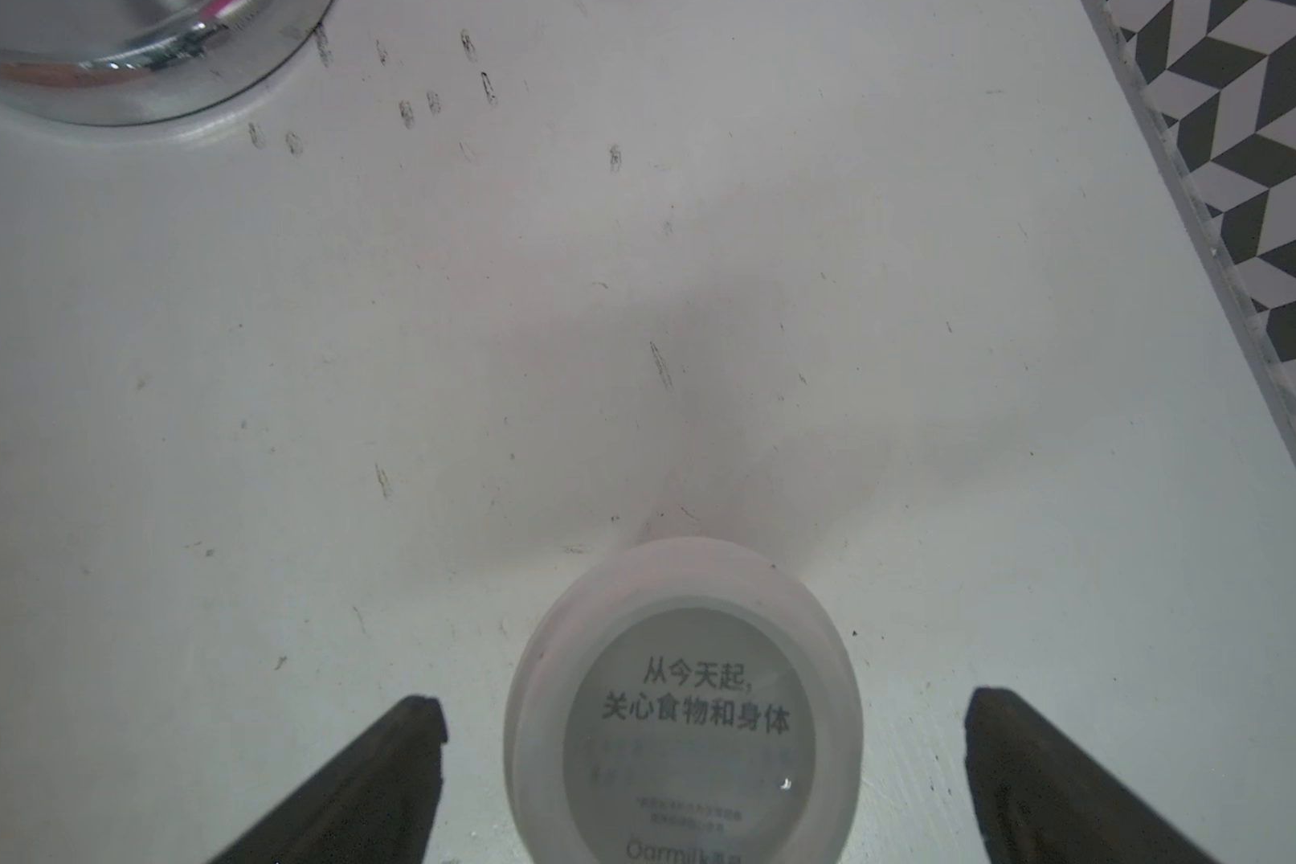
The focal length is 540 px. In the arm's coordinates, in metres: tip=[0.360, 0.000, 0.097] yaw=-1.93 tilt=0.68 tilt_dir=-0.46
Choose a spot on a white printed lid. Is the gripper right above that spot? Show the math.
White printed lid: at (681, 734)
Spot straight below the gripper: (682, 688)
Gap right in the picture ~ 0.000 m
Gap up in the picture ~ -0.009 m
Picture right, in the arm's axes = (cos(yaw), sin(yaw)) = (cos(-1.93), sin(-1.93)) = (-0.352, -0.936)
Picture up, in the arm's axes = (-sin(yaw), cos(yaw)) = (0.936, -0.352)
Move = gap right * picture right + gap up * picture up = 0.000 * (-0.352, -0.936) + (-0.009) * (0.936, -0.352) = (-0.008, 0.003) m
Goal = tip + move = (0.360, 0.000) + (-0.008, 0.003) = (0.352, 0.003) m
Length of the move = sqrt((-0.008)**2 + 0.003**2) = 0.009 m
Lined up (within 0.02 m)? 0.009 < 0.02, so yes
